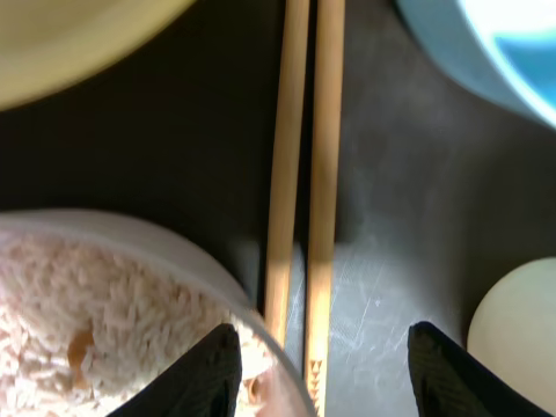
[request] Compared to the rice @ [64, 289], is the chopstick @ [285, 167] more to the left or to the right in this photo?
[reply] Right
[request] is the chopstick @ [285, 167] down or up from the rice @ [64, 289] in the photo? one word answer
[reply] Up
